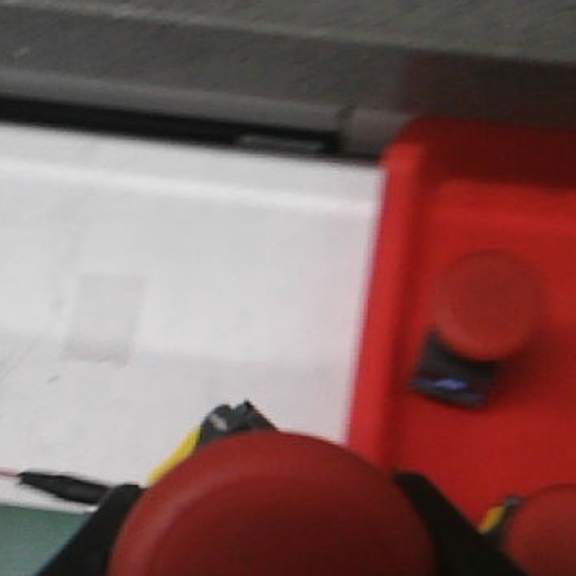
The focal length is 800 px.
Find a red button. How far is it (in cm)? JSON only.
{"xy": [488, 292], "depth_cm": 26.8}
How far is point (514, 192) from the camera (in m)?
0.357
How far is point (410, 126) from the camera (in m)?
0.344
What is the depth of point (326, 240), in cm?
36.1
